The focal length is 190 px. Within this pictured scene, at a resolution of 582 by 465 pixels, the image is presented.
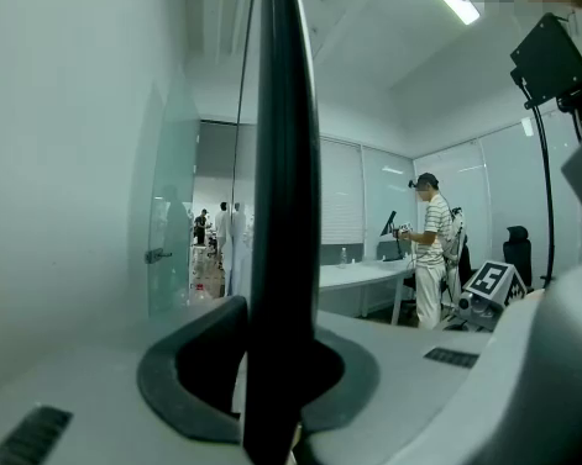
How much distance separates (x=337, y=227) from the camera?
218.0 cm

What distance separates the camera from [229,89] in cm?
165.0

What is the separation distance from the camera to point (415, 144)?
2.586 meters

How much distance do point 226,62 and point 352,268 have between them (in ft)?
9.370

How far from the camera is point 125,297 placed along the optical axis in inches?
23.93

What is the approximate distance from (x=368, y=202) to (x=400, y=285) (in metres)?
1.046

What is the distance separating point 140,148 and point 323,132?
197.3 centimetres

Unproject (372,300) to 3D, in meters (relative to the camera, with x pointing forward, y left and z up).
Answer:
(2.374, -1.060, -0.881)

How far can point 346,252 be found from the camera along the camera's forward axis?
2232 mm

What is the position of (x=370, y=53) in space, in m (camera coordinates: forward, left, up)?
(1.772, -1.179, 2.264)

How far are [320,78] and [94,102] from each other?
2644 mm

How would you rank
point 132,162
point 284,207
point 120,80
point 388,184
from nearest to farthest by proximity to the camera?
point 284,207 < point 120,80 < point 132,162 < point 388,184

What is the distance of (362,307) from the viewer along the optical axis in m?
2.298

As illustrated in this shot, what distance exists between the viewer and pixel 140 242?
733mm

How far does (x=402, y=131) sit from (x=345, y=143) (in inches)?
50.83

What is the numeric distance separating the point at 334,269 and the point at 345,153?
138.7 cm

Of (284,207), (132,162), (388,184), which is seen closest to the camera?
(284,207)

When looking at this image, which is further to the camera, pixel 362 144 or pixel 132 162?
pixel 362 144

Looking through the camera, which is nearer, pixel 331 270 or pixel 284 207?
pixel 284 207

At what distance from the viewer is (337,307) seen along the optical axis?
2.174m

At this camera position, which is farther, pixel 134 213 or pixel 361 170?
pixel 361 170

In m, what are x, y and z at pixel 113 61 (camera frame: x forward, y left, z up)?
(0.323, 0.662, 0.660)

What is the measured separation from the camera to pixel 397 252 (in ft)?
8.477
